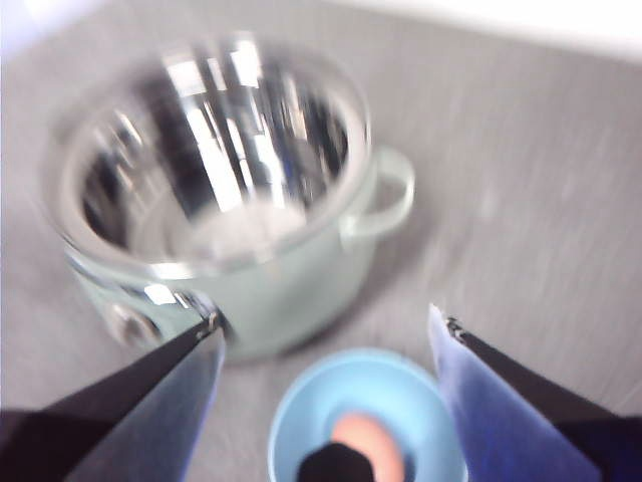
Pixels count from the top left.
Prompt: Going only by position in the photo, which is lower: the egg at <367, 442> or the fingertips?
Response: the egg at <367, 442>

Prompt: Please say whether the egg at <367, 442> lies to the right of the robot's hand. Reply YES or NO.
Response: YES

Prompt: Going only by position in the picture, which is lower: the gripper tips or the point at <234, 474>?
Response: the point at <234, 474>

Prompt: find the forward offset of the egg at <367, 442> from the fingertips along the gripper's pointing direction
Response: 11.3 centimetres

